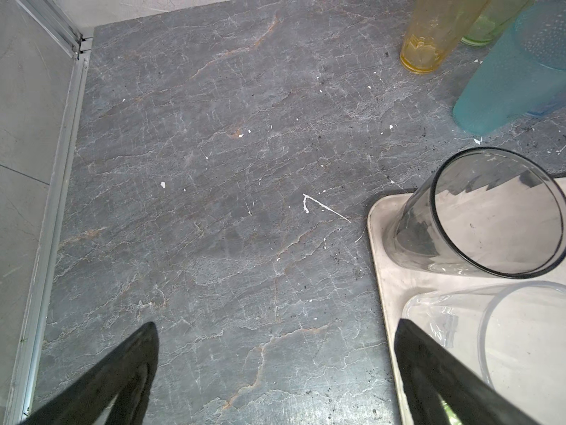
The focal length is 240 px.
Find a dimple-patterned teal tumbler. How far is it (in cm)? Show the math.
Pixel: (550, 49)
Edges: (503, 34), (546, 99)
Apparent size = √((546 − 503)² + (99 − 34)²) = 78 px
Physical size ≈ 7.7 cm
Depth = focal length × physical size ÷ apparent size = 240 × 7.7 ÷ 78 = 23.7 cm
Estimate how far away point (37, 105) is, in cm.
41.0
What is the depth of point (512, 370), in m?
0.243
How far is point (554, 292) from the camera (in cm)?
25.9
